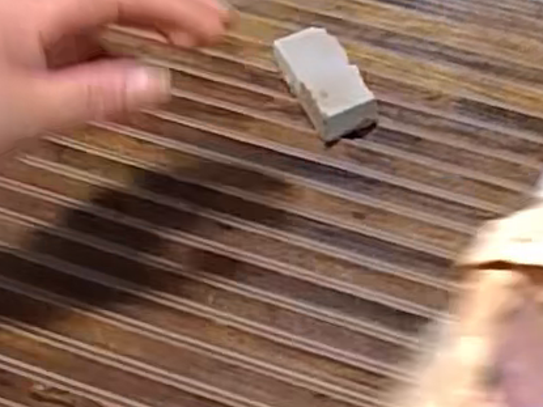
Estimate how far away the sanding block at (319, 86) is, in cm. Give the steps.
Edges: (297, 31), (357, 137)
Actual span ~ 7.3 cm
Span in pixels = sqrt((357 - 297)**2 + (137 - 31)**2) = 122 px
Focal length ~ 820 px
Depth = focal length * actual span / span in pixels = 820 * 7.3 / 122 = 49.1 cm
